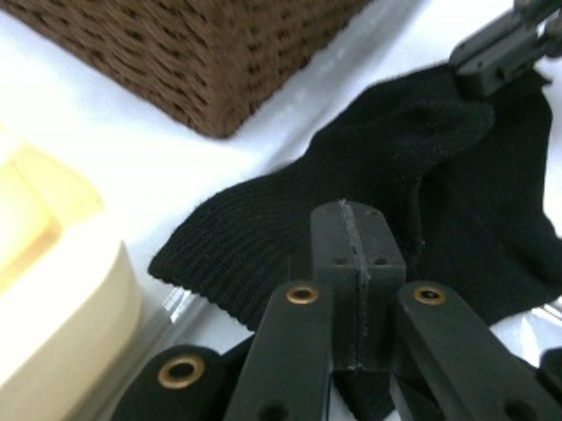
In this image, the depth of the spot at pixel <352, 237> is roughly 9.0 centimeters.
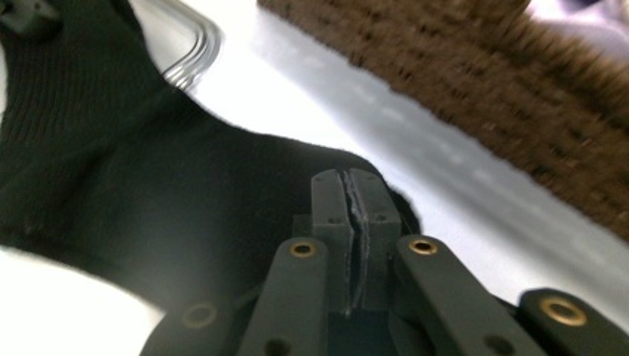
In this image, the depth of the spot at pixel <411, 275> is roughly 5.7 centimeters.
